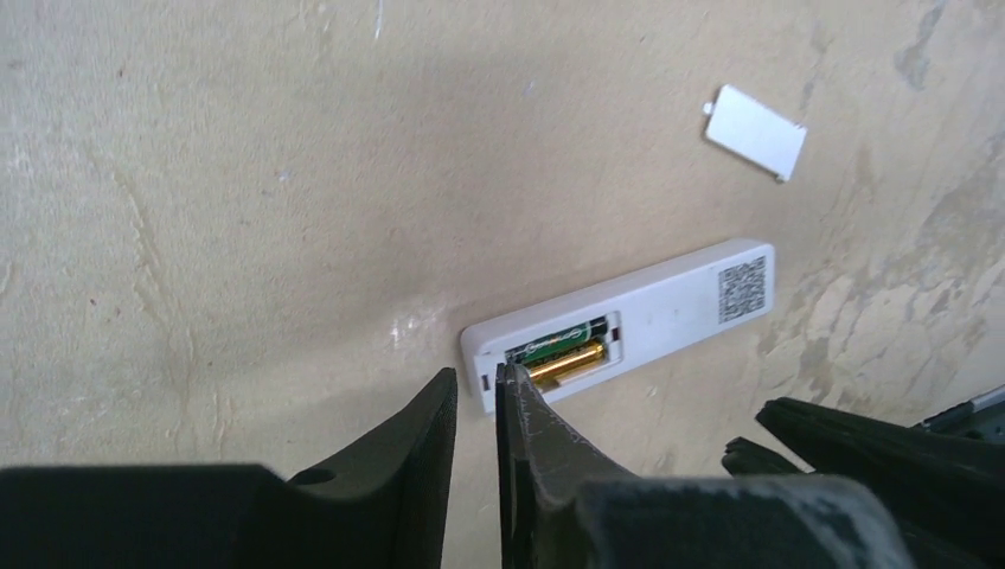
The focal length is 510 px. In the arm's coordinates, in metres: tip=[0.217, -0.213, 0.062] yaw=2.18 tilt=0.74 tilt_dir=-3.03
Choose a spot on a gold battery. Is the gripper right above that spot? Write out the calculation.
Gold battery: pixel (584, 358)
Where the gripper would land: (433, 326)
Gap right in the picture ~ 0.056 m
Gap up in the picture ~ -0.014 m
Picture right, in the arm's axes = (cos(yaw), sin(yaw)) = (cos(2.18), sin(2.18)) = (-0.572, 0.820)
Picture up, in the arm's axes = (-sin(yaw), cos(yaw)) = (-0.820, -0.572)
Move = gap right * picture right + gap up * picture up = 0.056 * (-0.572, 0.820) + (-0.014) * (-0.820, -0.572) = (-0.021, 0.054) m
New position = tip + move = (0.217, -0.213) + (-0.021, 0.054) = (0.196, -0.159) m
Distance to move = sqrt((-0.021)**2 + 0.054**2) = 0.058 m
Lined up (within 0.02 m)? 0.058 >= 0.02, so no
